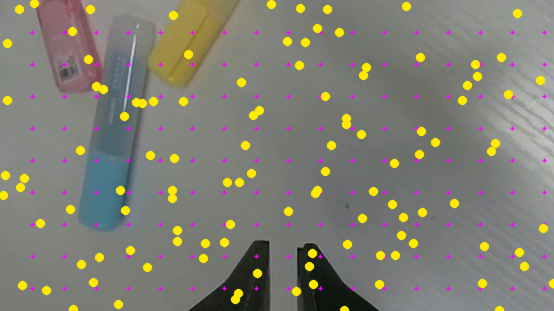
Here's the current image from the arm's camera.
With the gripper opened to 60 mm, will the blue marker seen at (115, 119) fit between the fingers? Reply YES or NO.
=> YES
